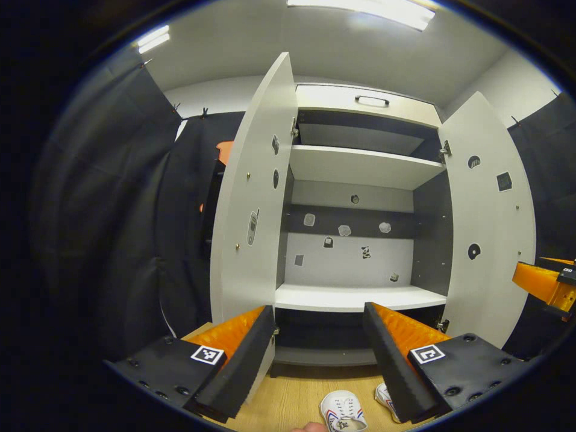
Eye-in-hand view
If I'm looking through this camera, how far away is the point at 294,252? 27.4 in
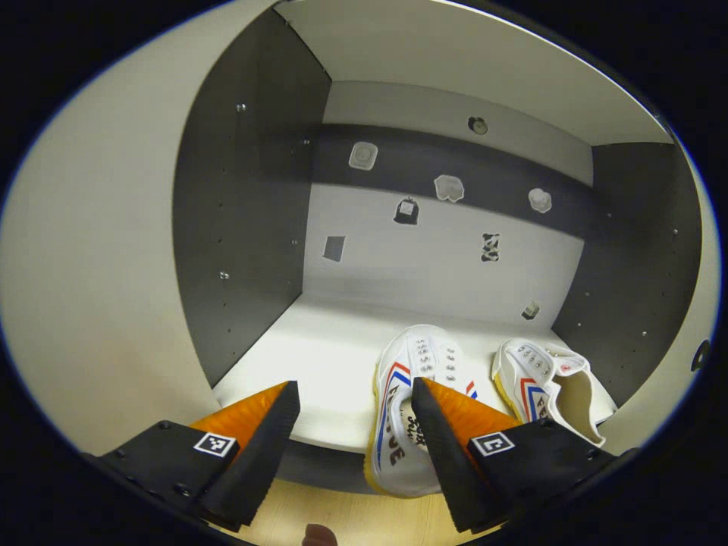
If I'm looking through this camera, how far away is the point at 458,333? 13.6 in
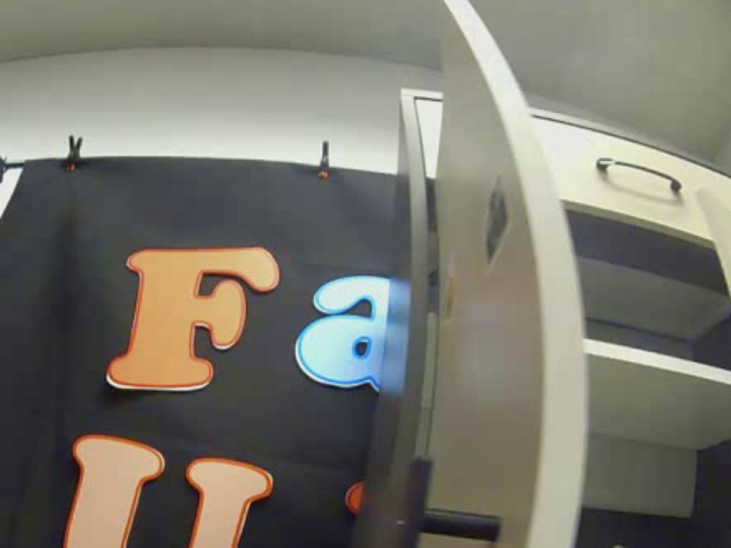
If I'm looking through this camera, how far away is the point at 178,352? 32.6 in
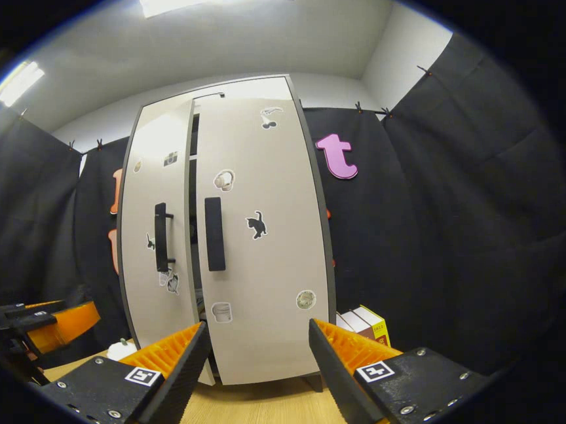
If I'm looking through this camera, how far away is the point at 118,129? 56.4 in
